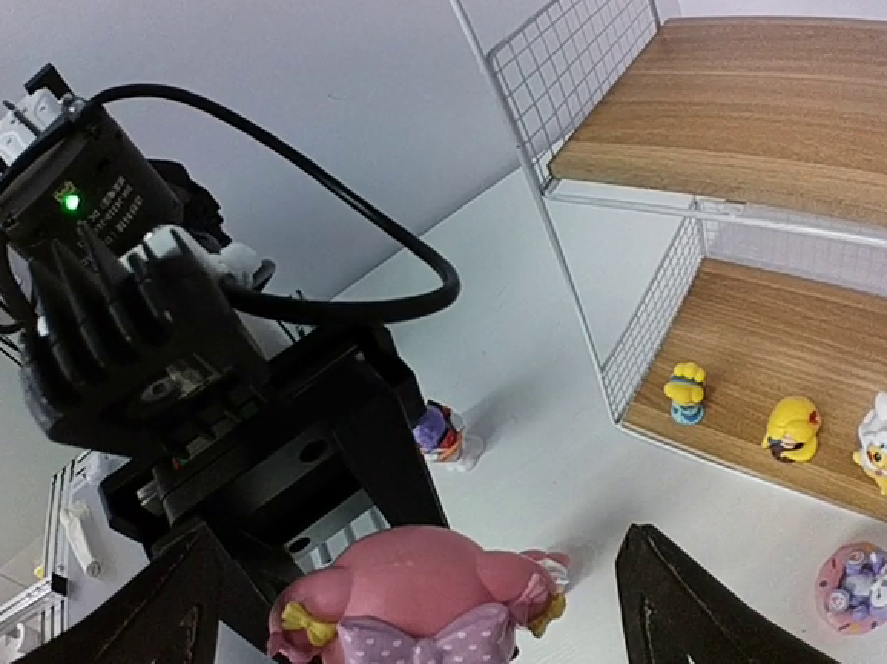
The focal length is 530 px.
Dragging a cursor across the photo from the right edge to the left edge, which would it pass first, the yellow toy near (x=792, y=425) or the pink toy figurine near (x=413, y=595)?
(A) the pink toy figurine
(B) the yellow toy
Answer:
(B)
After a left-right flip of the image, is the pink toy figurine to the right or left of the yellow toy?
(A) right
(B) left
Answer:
(A)
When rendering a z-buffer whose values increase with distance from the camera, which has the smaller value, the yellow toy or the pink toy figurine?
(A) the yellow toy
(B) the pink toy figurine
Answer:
(B)
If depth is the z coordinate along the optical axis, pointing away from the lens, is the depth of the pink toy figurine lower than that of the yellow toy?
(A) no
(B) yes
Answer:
(B)
